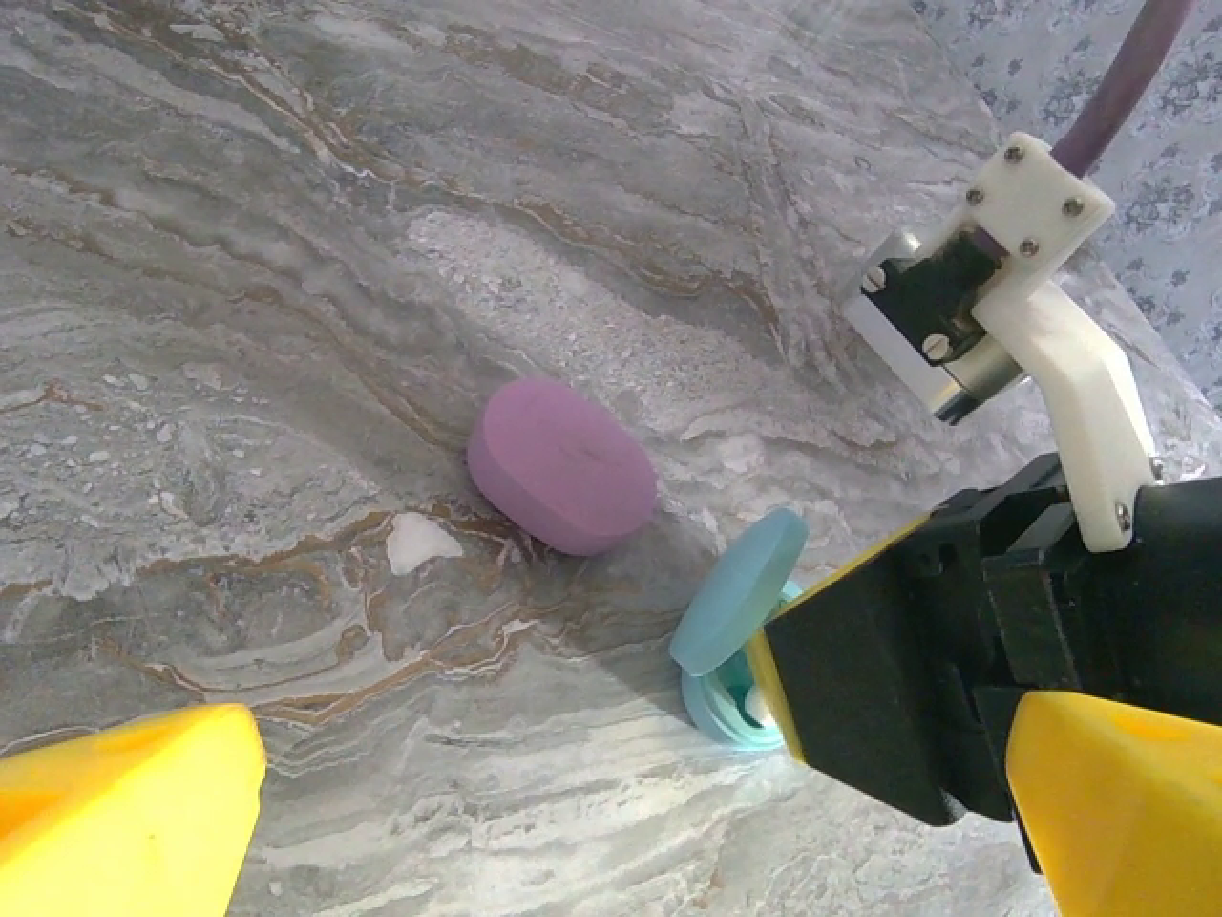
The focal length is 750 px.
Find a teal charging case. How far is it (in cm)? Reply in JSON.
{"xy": [745, 591], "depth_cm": 19.9}
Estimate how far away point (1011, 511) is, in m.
0.158
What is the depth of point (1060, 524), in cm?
13.5
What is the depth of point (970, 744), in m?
0.156
